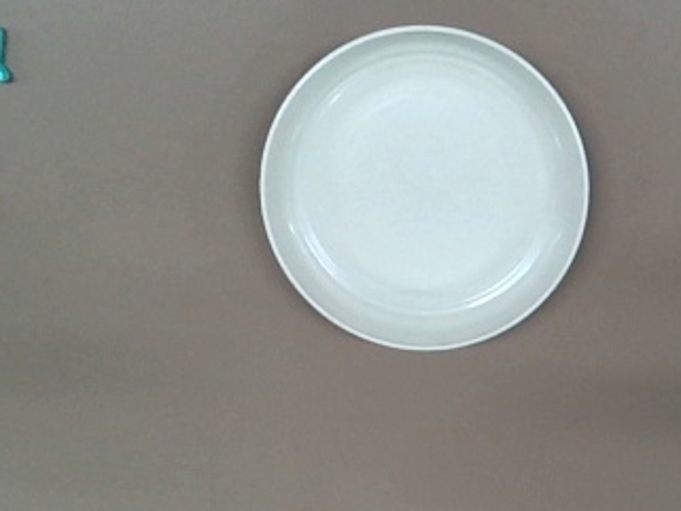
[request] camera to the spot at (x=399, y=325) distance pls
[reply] around 53.1 cm
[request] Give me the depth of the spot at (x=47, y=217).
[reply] around 56.0 cm
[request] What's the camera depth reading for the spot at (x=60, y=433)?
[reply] around 60.1 cm
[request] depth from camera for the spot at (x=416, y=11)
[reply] around 49.4 cm
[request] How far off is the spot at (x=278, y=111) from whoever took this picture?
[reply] around 52.1 cm
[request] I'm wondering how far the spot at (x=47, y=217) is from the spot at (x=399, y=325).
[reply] around 23.7 cm
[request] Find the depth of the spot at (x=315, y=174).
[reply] around 52.0 cm
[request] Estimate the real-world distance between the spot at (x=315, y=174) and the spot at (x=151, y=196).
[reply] around 10.8 cm
